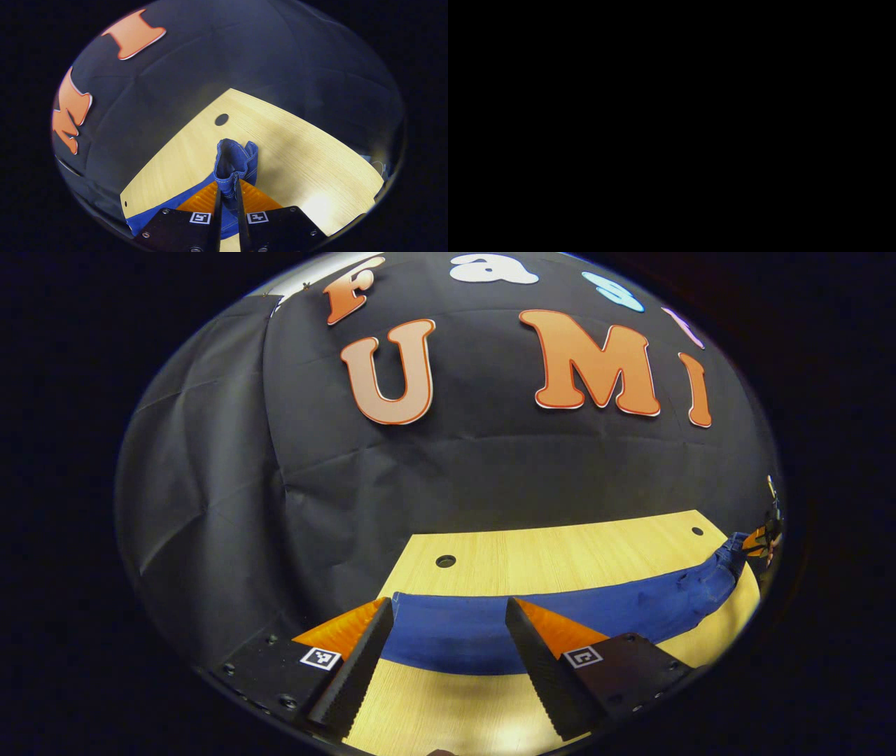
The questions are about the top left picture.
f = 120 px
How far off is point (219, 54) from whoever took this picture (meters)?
~0.372 m

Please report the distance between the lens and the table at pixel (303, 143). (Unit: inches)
~8.4 in

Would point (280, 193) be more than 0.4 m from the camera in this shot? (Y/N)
N

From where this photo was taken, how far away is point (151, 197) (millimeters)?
~324 mm

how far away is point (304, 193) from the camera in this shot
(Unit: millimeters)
~145 mm

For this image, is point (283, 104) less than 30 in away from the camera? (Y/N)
Y

